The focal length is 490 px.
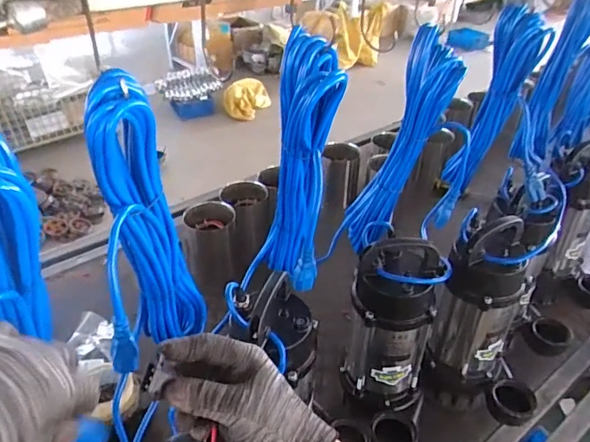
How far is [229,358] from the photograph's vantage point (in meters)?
0.427

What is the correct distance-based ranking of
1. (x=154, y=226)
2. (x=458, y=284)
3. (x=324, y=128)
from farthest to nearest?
(x=458, y=284)
(x=324, y=128)
(x=154, y=226)

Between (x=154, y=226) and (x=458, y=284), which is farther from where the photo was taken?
(x=458, y=284)

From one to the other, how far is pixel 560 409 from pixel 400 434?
71.0cm

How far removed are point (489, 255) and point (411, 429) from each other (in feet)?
1.015

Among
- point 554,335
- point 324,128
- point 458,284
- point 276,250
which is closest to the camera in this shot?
point 324,128

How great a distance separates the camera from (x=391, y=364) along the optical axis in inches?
31.35

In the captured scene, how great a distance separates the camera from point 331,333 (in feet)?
3.622

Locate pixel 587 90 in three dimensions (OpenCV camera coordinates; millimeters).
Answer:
(627, -280, 1042)

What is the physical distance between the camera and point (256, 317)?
59.8 cm

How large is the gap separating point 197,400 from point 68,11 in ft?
1.071

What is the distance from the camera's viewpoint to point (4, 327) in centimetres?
34.8

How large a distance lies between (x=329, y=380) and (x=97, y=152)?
70.6 cm

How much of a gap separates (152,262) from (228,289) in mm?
125

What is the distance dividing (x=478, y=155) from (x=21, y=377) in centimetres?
85.2

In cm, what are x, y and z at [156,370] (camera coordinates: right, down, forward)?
(-11.6, 12.5, 40.8)

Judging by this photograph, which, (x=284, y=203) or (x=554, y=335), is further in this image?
(x=554, y=335)

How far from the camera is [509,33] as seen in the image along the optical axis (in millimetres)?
783

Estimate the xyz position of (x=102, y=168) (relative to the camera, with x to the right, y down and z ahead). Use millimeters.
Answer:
(-167, -46, 423)

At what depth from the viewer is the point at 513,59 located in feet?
2.624

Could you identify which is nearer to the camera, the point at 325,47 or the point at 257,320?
the point at 325,47

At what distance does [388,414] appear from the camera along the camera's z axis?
804 mm

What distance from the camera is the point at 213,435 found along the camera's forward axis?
1.471 feet
